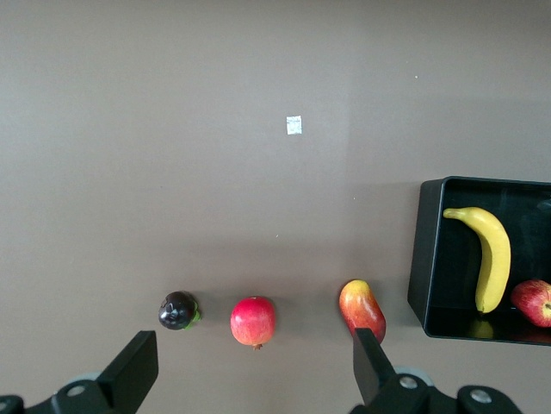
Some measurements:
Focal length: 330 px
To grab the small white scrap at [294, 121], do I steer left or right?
I'd say right.

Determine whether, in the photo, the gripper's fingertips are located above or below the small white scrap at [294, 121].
The gripper's fingertips appear below the small white scrap at [294, 121] in the photo.

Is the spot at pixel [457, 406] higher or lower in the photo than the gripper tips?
In the photo, the spot at pixel [457, 406] appears lower than the gripper tips.

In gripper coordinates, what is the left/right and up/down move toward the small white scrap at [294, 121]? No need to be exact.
It's 1 inch to the right and 7 inches up.

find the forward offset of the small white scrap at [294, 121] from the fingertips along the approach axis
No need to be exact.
About 16 inches, forward only.

